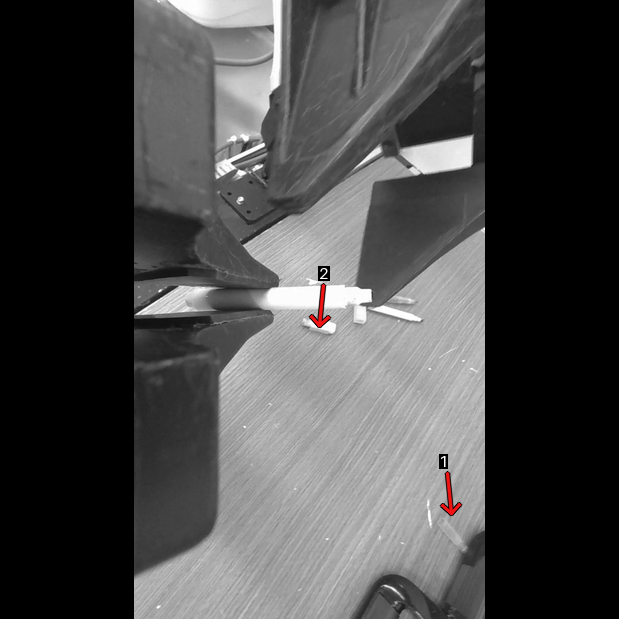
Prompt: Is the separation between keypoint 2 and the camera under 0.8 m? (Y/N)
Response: Y.

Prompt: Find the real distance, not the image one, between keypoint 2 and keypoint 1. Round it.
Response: Roughly 0.25 m.

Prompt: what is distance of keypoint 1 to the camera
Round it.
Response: Roughly 0.33 m.

